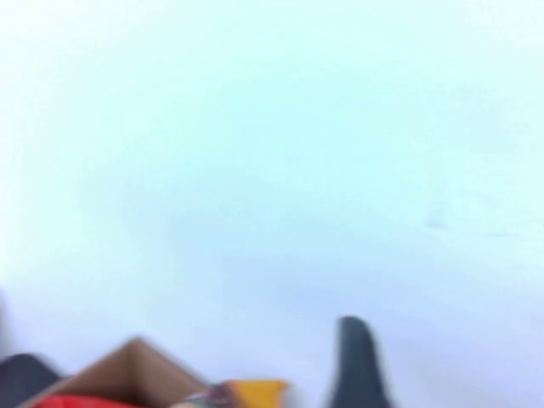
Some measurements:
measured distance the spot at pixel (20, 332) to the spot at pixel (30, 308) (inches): 2.0
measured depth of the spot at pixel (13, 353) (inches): 23.6
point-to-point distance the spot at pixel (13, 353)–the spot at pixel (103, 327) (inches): 6.5
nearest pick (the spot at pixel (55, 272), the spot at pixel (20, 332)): spot at pixel (55, 272)
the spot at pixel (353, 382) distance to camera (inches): 3.4
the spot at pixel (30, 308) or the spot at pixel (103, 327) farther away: spot at pixel (30, 308)
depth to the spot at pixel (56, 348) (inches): 22.9
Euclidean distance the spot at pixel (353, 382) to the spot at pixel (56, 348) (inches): 22.4
